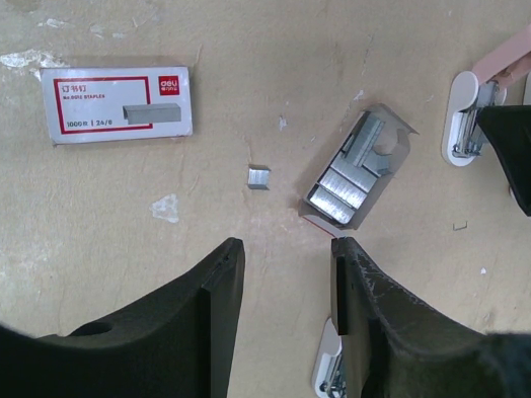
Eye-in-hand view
is the red-and-white box over 0.78 inches wide

Yes

Which is farther away in this picture, the red-and-white box or the staples? Answer in a sentence.

Depth comparison of the red-and-white box and the staples: the farther is the staples.

